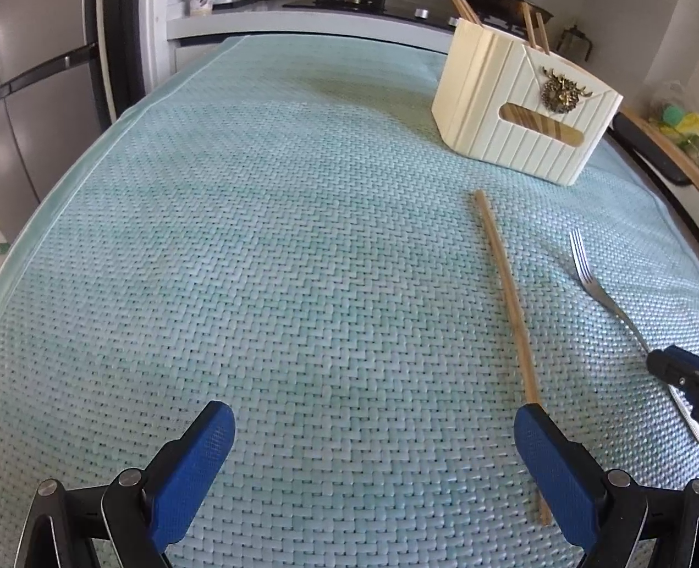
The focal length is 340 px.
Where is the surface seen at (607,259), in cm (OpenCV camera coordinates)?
(22.7, -2.7, 23.8)

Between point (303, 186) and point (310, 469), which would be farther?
point (303, 186)

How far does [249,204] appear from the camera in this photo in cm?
21.2

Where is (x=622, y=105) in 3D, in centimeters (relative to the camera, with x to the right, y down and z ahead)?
(82.4, -58.1, 68.6)

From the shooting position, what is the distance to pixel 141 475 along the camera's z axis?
0.207 ft

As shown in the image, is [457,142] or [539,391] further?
[457,142]

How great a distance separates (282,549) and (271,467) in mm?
34

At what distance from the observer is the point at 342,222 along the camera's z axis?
210 mm

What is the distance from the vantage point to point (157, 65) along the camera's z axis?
0.551 metres

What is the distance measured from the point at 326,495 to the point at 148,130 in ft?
1.129

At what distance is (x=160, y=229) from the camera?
191 millimetres

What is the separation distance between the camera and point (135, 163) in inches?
9.30

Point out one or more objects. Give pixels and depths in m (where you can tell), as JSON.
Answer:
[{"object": "fork", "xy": [595, 292], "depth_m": 0.204}, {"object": "holder", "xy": [523, 110], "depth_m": 0.245}, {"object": "fridge", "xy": [7, 88]}]

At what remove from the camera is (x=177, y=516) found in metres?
0.062

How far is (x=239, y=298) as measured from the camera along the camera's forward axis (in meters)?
0.166

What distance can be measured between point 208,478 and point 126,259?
0.149 meters

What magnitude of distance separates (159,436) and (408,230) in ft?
0.593

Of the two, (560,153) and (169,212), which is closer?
(169,212)
